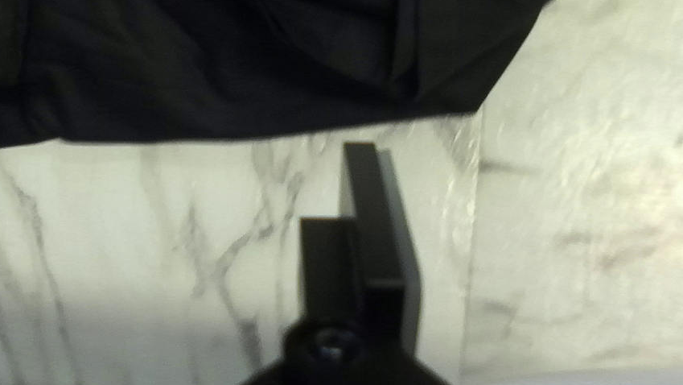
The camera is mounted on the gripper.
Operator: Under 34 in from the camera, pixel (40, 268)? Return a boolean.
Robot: true
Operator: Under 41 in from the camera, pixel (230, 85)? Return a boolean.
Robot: true
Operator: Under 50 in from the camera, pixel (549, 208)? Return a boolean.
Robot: true
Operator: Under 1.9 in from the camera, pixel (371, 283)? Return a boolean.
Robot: false
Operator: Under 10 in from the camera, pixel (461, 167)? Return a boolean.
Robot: false
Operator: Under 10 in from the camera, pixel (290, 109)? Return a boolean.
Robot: false
